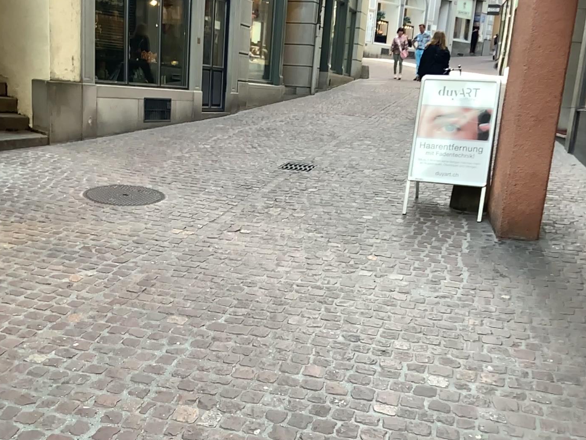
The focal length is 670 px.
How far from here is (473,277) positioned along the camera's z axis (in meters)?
4.28

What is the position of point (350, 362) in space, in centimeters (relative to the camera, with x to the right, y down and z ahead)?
(26, 66, 310)

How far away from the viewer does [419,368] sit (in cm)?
308

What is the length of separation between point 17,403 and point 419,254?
2.90m

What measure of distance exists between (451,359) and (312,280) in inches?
45.1

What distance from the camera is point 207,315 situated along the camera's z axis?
355 cm

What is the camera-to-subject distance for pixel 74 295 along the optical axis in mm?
3701

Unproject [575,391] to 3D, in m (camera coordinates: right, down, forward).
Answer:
(1.21, 0.73, 2.94)

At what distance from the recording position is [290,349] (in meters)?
3.19

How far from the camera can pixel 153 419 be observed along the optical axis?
2.55 m

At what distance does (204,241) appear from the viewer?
4749 millimetres

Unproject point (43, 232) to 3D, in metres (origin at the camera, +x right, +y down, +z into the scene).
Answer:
(-1.80, 0.09, 4.75)

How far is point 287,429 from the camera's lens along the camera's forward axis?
100 inches

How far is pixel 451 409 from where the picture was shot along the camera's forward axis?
9.01 ft
